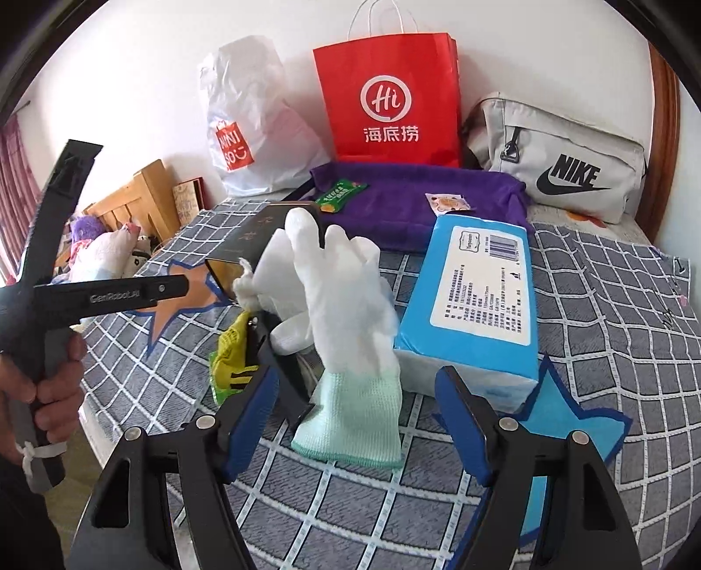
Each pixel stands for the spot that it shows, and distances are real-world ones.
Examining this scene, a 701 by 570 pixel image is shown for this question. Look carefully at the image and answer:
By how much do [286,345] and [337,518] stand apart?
120mm

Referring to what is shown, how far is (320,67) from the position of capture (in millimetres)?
336

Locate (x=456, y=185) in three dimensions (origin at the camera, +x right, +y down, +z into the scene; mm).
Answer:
(163, -183, 390)

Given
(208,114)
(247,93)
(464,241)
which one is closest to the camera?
(464,241)

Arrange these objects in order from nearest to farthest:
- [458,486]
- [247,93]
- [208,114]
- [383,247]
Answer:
[458,486] → [383,247] → [247,93] → [208,114]

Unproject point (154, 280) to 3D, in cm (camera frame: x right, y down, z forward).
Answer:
(-13.1, -1.2, 14.0)

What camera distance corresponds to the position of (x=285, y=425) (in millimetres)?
177

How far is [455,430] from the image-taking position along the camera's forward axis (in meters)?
0.080

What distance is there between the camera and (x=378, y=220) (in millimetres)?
287

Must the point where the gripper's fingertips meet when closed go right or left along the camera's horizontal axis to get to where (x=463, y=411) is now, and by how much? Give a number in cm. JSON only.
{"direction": "right", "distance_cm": 3.4}

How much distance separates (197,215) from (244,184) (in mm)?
121

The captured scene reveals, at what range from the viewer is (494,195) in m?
0.357

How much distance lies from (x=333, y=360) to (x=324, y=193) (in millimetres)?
343

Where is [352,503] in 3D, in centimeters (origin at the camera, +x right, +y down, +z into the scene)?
(-0.2, 12.8, 13.3)

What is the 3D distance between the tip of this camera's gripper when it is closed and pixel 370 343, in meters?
0.025

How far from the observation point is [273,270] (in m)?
0.165

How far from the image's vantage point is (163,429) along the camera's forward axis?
175 mm

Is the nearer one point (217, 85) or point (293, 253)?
point (293, 253)

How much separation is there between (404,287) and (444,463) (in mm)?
165

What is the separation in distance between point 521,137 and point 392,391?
0.423 metres

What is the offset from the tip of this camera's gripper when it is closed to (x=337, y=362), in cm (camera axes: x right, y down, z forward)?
(-1.1, -0.3, 0.8)

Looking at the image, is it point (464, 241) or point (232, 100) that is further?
point (232, 100)

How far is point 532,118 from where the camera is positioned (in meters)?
0.282

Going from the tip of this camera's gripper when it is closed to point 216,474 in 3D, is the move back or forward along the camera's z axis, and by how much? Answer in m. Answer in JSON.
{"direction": "back", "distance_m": 0.077}

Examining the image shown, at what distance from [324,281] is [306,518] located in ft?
0.502

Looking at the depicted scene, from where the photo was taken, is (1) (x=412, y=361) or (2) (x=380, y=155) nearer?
(1) (x=412, y=361)

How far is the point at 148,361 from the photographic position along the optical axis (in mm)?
232
